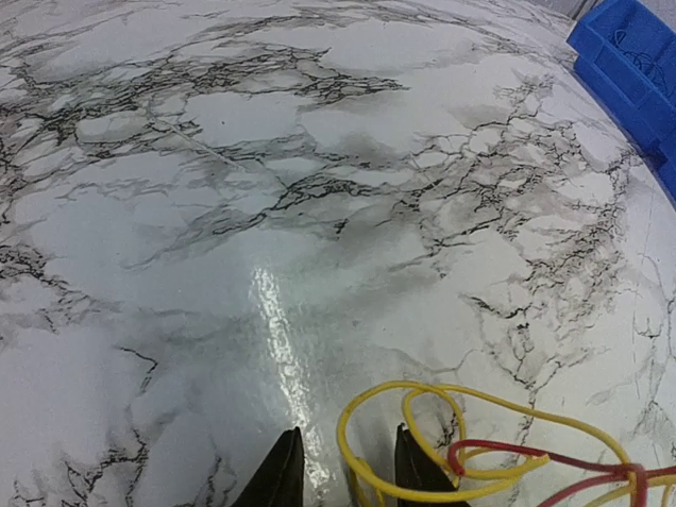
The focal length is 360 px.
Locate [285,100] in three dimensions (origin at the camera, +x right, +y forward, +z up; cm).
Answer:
(-2.7, 17.0, 7.8)

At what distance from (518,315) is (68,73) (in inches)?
10.89

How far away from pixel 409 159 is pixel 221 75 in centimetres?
11.1

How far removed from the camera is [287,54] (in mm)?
193

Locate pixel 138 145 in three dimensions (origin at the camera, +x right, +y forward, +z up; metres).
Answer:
(-0.090, 0.140, 0.049)

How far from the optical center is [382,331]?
0.395 feet

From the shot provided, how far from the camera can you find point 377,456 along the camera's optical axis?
0.10 m

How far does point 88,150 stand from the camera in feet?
0.44

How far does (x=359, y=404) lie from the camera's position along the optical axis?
0.11 meters

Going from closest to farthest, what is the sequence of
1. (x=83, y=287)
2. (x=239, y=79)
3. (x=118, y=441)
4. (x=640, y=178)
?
(x=118, y=441) → (x=83, y=287) → (x=239, y=79) → (x=640, y=178)

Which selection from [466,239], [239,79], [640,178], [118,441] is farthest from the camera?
[640,178]

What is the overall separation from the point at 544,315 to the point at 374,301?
78 millimetres

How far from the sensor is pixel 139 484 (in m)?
0.08

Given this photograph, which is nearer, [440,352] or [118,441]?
[118,441]

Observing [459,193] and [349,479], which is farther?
[459,193]

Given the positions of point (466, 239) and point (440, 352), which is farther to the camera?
point (466, 239)

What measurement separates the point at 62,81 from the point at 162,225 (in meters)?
0.14

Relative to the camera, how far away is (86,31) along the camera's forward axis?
0.606 feet

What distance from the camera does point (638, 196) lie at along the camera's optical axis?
0.21 m

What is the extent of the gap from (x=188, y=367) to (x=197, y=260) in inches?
1.48

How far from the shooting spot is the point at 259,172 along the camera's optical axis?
5.66 inches

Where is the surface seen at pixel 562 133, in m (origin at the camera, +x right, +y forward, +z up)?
(0.164, 0.218, 0.089)

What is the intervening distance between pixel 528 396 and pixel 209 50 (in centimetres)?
24.3
